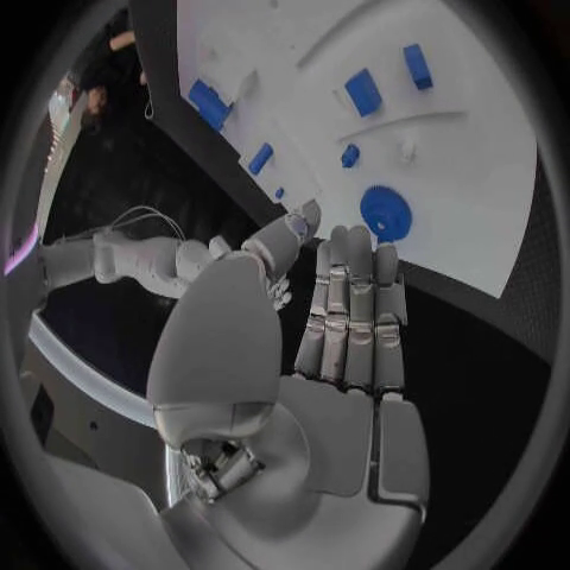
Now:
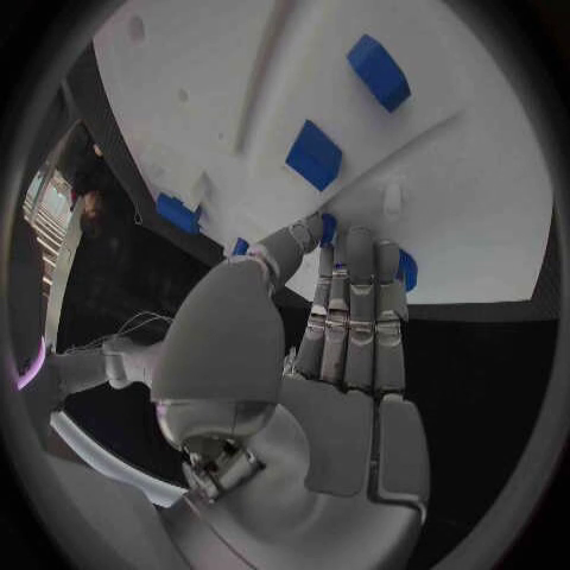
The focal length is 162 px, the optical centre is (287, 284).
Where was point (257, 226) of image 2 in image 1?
[285, 135]
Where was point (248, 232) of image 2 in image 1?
[277, 138]
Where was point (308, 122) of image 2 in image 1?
[365, 70]
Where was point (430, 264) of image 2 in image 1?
[423, 220]
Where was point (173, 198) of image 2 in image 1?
[210, 89]
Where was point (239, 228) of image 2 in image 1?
[268, 132]
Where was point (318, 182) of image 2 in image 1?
[361, 108]
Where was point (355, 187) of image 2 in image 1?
[382, 130]
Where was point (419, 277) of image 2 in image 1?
[412, 230]
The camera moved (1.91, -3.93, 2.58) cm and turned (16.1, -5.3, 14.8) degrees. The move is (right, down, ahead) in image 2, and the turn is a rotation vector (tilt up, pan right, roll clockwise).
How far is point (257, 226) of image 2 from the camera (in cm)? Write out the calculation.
Same point in image 1: (285, 135)
Lens distortion: too large to triangulate
Estimated depth ≈ 17.0 cm
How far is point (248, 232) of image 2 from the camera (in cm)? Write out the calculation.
Same point in image 1: (277, 138)
Lens distortion: too large to triangulate
Estimated depth ≈ 17.9 cm
